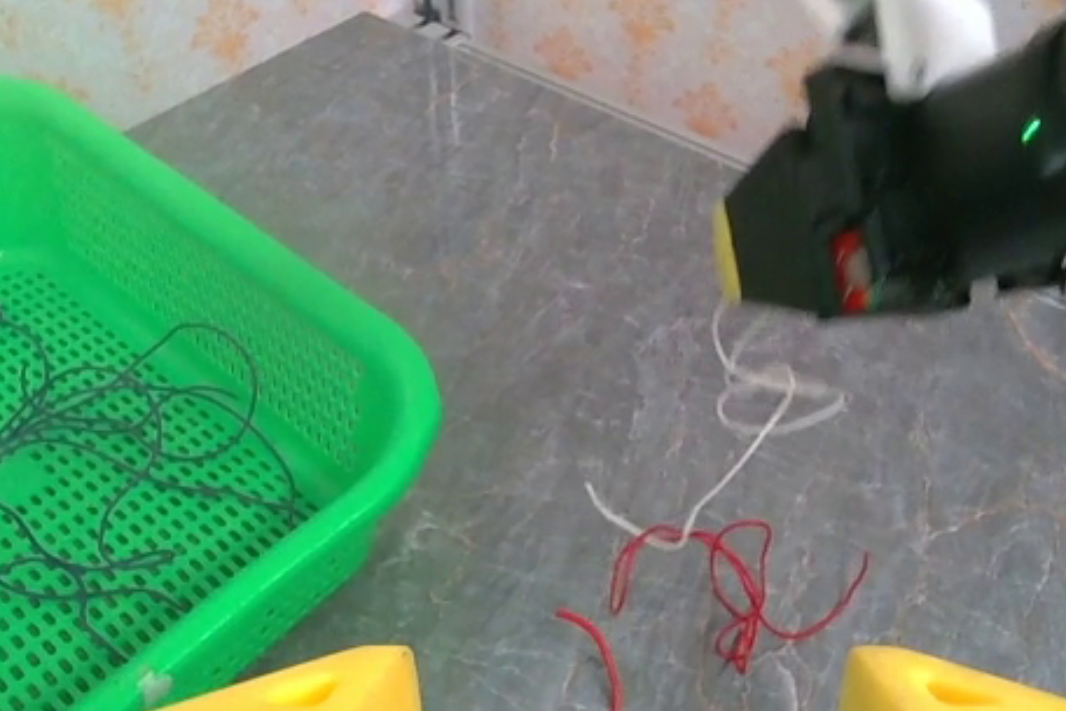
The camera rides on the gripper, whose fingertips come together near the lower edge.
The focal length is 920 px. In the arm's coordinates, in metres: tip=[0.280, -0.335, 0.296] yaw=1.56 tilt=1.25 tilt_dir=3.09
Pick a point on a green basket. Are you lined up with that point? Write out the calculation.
Green basket: pixel (384, 419)
Spot straight below the gripper: below the picture
Error right in the picture ≈ -0.081 m
Error up in the picture ≈ 0.203 m
Picture right, in the arm's axes = (cos(yaw), sin(yaw)) = (cos(1.56), sin(1.56)) = (0.011, 1.000)
Picture up, in the arm's axes = (-sin(yaw), cos(yaw)) = (-1.000, 0.011)
Move = error right × picture right + error up × picture up = -0.081 × (0.011, 1.000) + 0.203 × (-1.000, 0.011) = (-0.204, -0.079) m
Goal = tip + move = (0.280, -0.335) + (-0.204, -0.079) = (0.076, -0.414) m
Length of the move = √((-0.204)² + (-0.079)²) = 0.219 m
Lined up (within 0.02 m)? 0.219 ≥ 0.02, so no
